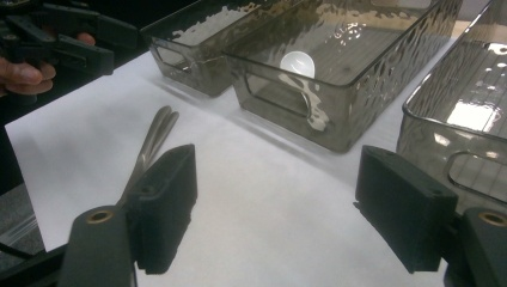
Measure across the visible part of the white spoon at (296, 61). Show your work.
Physical size ≈ 4.2 cm
Endpoints: (283, 57), (314, 67)
Size in pixels = √((314 - 283)² + (67 - 57)²) = 33 px
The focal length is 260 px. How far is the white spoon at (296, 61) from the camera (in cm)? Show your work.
Distance from the camera = focal length × physical size / size in pixels = 260 × 4.2 / 33 = 33.1 cm
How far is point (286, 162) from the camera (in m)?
0.252
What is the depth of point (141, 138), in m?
0.332
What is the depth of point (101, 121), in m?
0.380
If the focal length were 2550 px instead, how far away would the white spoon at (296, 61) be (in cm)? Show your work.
Distance from the camera = focal length × physical size / size in pixels = 2550 × 4.2 / 33 = 324.5 cm
